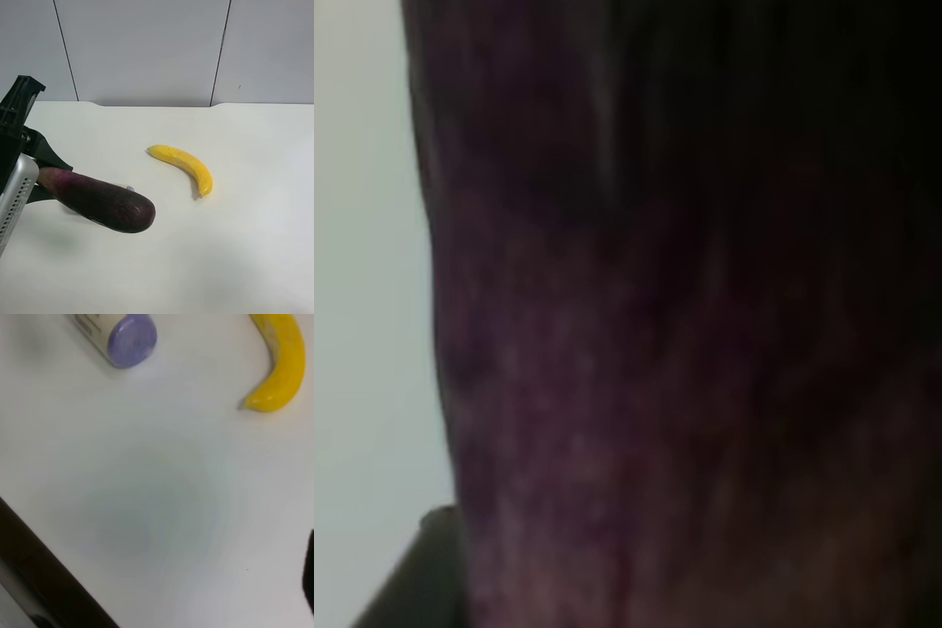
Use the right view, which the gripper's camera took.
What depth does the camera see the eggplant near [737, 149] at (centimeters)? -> 6.7
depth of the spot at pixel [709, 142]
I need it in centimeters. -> 6.7
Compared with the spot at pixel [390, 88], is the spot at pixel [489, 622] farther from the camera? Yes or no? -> No
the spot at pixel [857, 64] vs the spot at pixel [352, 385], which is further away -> spot at pixel [352, 385]
